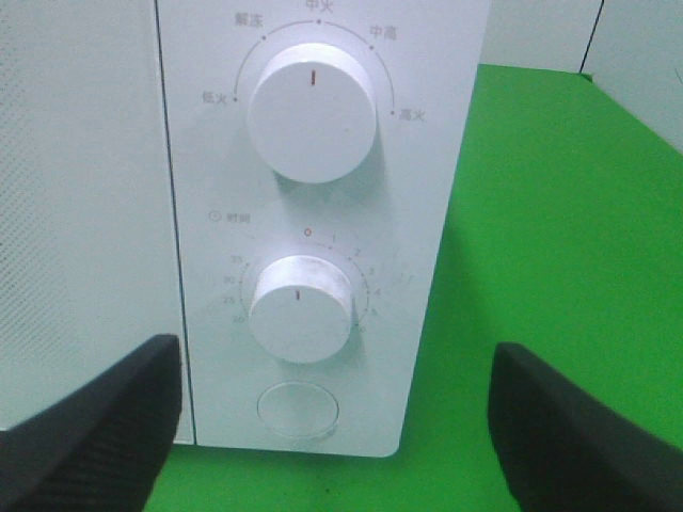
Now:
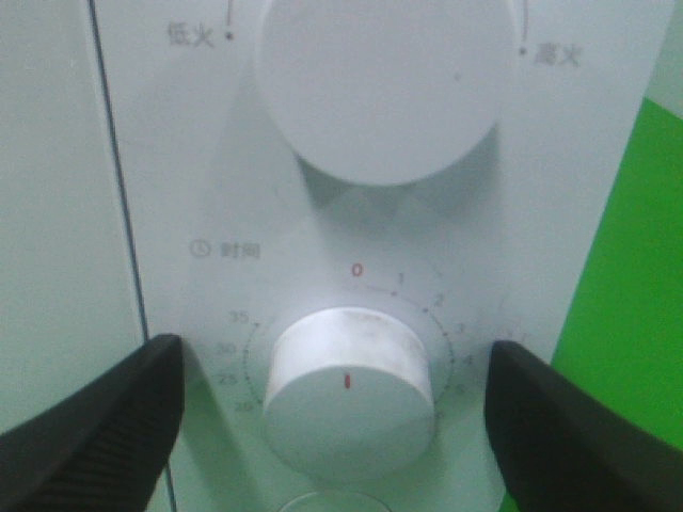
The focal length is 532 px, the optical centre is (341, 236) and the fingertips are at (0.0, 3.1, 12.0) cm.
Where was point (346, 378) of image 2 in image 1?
[297, 294]
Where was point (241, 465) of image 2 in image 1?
[236, 358]
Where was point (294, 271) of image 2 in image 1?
[270, 232]
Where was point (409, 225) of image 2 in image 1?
[337, 207]
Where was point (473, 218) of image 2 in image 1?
[374, 204]
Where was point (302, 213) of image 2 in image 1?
[275, 197]
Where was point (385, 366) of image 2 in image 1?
[320, 287]
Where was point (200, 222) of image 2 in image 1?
[215, 200]
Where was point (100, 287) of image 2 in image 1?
[155, 240]
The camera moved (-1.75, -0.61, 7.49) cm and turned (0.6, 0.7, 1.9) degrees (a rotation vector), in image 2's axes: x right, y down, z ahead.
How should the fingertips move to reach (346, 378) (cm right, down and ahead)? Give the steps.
Match in image 1: (297, 294)
Lens distortion: small
Without the rotation = (297, 294) rotated by (-0.6, -0.7, -1.9) degrees = (292, 301)
Shift in y = 301 − 378 = -77 px
Pixels from centre = 301 − 236 = 65 px
Depth = (focal length × move down − pixels from centre × move ahead) / shift = (532 × (-0.61) − 65 × 7.49) / (-77) = (-324.52 − 486.85) / (-77) = -811.37 / (-77) = 10.5 cm
Right of the camera = (x − centre x) × depth / focal length = (346 − 341) × 10.5 / 532 = 0.1 cm
Down from the camera = (y − centre y) × depth / focal length = (378 − 236) × 10.5 / 532 = 2.8 cm
From the fingertips = (right, down, depth) − fingertips = (0.1, 2.8, 10.5) − (0.0, 3.1, 12.0) = (0.1, -0.3, -1.5) cm
Between the fingers? yes
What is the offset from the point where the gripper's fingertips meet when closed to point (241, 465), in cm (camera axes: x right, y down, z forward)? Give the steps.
Match in image 1: (236, 358)
Lens distortion: small
Without the rotation = (236, 358) rotated by (-0.6, -0.7, -1.9) degrees = (233, 368)
Shift in y = 368 − 465 = -97 px
Pixels from centre = 368 − 236 = 132 px
Depth = (focal length × move down − pixels from centre × move ahead) / shift = (532 × (-0.61) − 132 × 7.49) / (-97) = (-324.52 − 988.68) / (-97) = -1313.2 / (-97) = 13.5 cm
Right of the camera = (x − centre x) × depth / focal length = (241 − 341) × 13.5 / 532 = -2.5 cm
Down from the camera = (y − centre y) × depth / focal length = (465 − 236) × 13.5 / 532 = 5.8 cm
From the fingertips = (right, down, depth) − fingertips = (-2.5, 5.8, 13.5) − (0.0, 3.1, 12.0) = (-2.5, 2.7, 1.5) cm
Between the fingers? no
